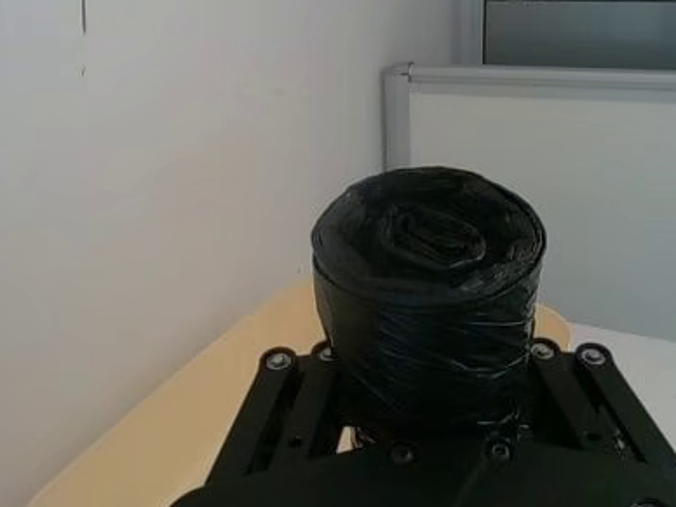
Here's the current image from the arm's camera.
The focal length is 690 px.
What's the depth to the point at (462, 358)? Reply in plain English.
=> The depth of the point at (462, 358) is 138 mm.
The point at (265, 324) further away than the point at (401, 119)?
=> No.
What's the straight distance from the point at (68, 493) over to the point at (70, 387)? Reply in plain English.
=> The estimated distance from the point at (70, 387) to the point at (68, 493) is 75 mm.
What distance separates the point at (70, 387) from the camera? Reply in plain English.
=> Measured from the camera, the point at (70, 387) is 502 mm away.
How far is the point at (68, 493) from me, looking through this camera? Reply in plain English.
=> From where the picture was taken, the point at (68, 493) is about 458 mm away.
